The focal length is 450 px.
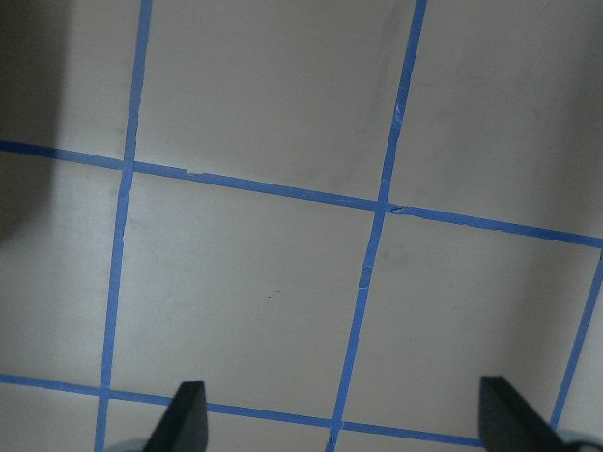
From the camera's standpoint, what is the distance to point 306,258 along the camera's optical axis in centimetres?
45.6

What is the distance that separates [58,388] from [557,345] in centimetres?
53.8

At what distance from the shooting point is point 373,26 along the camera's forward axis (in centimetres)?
41.5

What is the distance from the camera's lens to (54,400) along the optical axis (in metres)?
0.480

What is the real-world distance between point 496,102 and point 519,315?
8.83 inches

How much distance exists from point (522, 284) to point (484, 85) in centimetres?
20.9

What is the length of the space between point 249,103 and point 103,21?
0.492 ft

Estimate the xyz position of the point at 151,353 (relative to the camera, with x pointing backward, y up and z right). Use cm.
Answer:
(-47.2, -13.3, -15.8)

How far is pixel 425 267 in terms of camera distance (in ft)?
1.511

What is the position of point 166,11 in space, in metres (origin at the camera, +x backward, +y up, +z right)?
(-0.408, 0.196, -0.123)

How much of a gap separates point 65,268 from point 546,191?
0.492 metres

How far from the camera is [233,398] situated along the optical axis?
484 mm

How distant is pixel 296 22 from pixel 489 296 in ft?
1.104

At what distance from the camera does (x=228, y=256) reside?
454 millimetres

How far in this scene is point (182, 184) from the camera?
43.9 centimetres

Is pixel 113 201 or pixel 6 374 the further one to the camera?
pixel 6 374

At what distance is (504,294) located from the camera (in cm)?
46.8

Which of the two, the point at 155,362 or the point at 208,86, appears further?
the point at 155,362

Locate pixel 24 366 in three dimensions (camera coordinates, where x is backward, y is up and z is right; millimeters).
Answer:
(-472, -148, -290)

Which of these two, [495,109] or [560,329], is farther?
[560,329]

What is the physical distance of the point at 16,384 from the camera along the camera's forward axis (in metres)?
0.476
